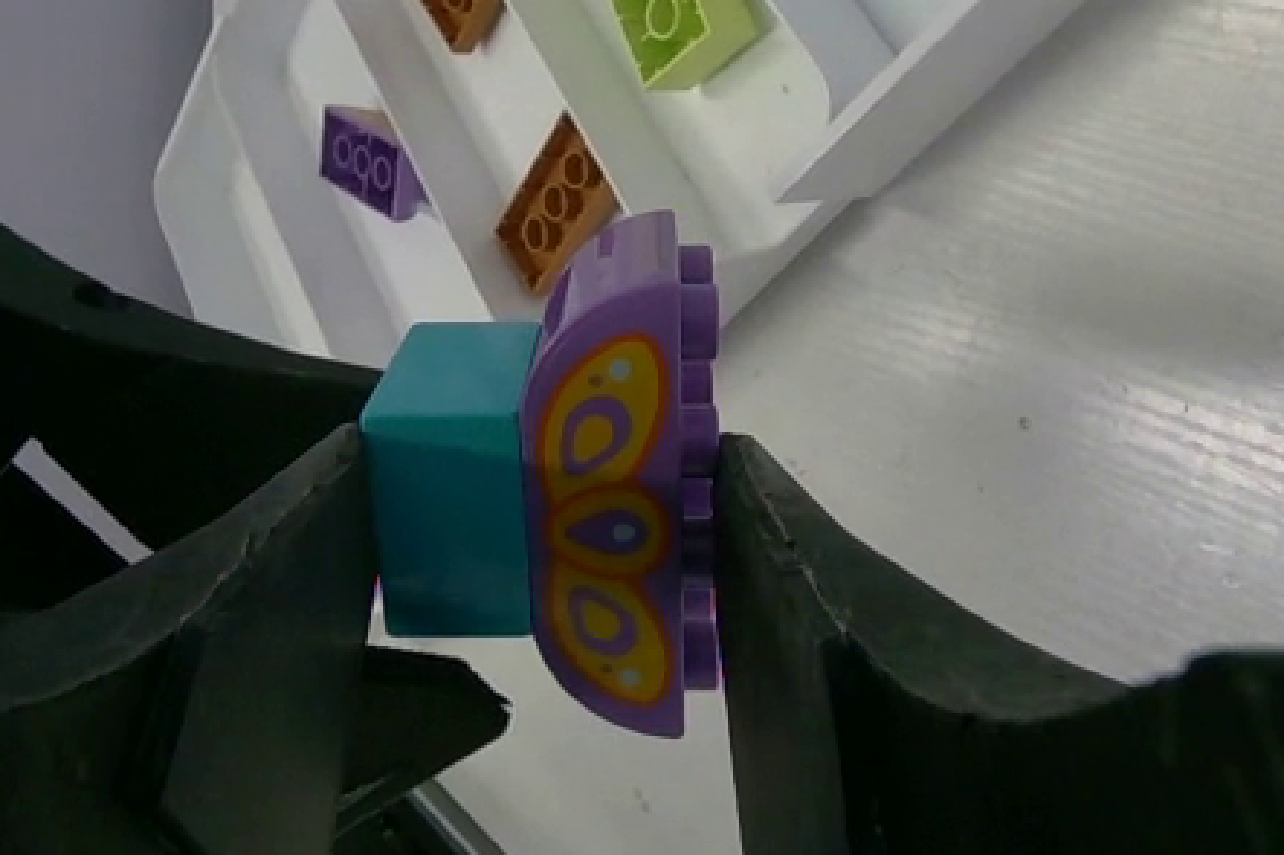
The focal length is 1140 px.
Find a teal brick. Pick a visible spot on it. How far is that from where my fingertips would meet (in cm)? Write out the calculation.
Where the fingertips would meet: at (547, 454), depth ≈ 14.9 cm
Teal brick: at (444, 488), depth ≈ 13.9 cm
Forward = object depth - fingertip depth = 13.9 - 14.9 = -1.0 cm
Right of the fingertips ≈ -1.2 cm
Down from the fingertips ≈ 0.3 cm
Straight-line distance = √(forward² + right² + down²) = √((-1.0)² + (-1.2)² + 0.3²) = 1.6 cm
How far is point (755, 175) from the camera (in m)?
0.334
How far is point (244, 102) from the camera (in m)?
0.531
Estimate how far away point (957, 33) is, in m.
0.241
